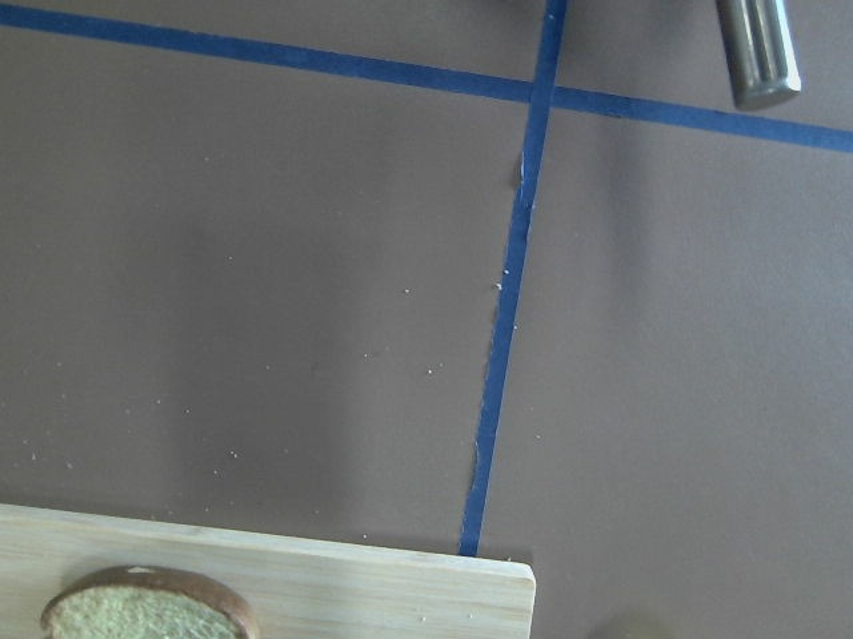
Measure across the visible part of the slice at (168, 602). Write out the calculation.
Real span ≈ 9.3 cm
Endpoints: (49, 602), (245, 602)
Span in the image = 245 - 49 = 196 px
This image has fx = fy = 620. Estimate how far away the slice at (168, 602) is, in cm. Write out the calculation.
Depth = focal length × real span / span in the image = 620 × 9.3 / 196 = 29.4 cm
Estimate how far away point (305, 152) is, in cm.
30.7
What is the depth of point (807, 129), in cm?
30.6
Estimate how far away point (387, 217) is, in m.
0.311
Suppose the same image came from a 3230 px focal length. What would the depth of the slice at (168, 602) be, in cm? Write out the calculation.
Depth = focal length × real span / span in the image = 3230 × 9.3 / 196 = 153.3 cm
